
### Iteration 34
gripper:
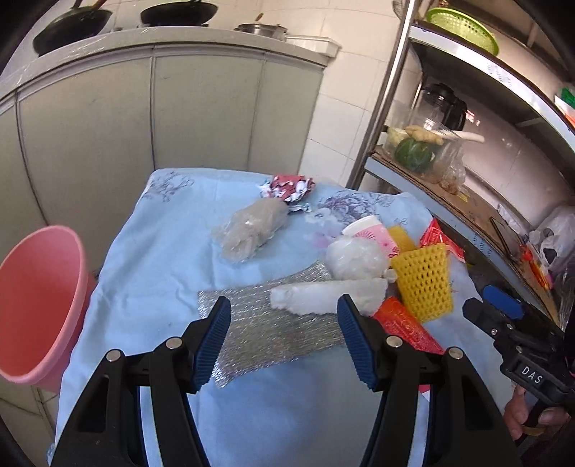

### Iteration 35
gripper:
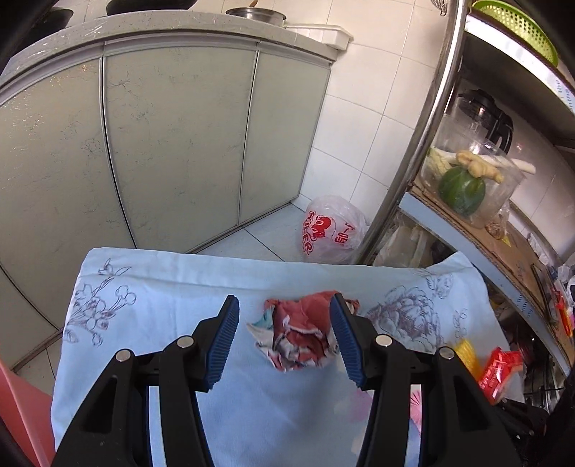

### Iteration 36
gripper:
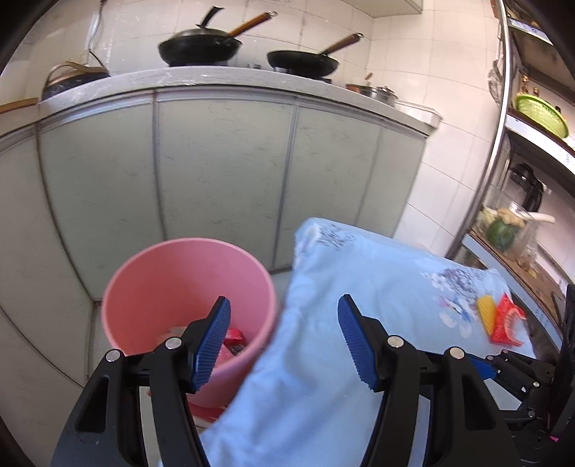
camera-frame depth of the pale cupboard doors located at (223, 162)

58.0 cm

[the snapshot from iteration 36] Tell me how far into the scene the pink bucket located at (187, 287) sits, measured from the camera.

35.7 cm

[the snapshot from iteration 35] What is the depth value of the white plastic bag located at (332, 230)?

78.2 cm

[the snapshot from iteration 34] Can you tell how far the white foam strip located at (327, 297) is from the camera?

17.7 cm

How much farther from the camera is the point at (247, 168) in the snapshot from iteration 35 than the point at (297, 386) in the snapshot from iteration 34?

56.0 cm

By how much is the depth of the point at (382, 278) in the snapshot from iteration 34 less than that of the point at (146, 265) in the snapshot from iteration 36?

10.2 cm

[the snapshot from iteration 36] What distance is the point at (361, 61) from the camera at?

102.3 cm

